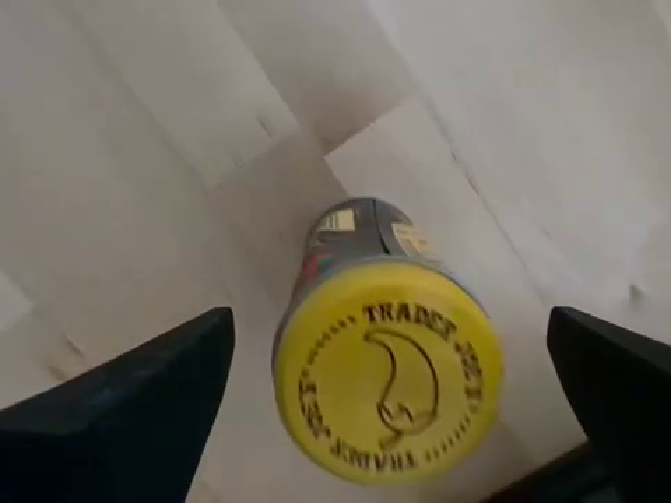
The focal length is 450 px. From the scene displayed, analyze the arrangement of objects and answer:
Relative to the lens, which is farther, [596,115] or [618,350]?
[596,115]

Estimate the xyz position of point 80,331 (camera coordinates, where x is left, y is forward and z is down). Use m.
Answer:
(0.116, 0.209, 0.037)

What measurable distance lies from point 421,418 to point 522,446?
6.40 inches

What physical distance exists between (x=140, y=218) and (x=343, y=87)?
0.101 metres

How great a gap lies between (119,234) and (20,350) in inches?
3.01

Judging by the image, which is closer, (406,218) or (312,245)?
(312,245)

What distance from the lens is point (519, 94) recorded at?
0.179 m

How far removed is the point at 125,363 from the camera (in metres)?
0.076

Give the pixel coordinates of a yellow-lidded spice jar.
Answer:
(389, 376)

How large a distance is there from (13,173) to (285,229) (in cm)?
11.5

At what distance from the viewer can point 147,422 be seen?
71 millimetres

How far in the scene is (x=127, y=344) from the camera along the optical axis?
0.211 metres

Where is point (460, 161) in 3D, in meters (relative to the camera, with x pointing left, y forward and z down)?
(-0.052, 0.187, -0.038)

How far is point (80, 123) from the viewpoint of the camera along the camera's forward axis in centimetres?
18.5

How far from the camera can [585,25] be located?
0.172 metres

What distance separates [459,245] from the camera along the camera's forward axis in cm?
19.6

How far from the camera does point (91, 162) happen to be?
0.189 m

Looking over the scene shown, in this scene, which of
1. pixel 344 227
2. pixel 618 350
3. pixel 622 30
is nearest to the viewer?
pixel 618 350
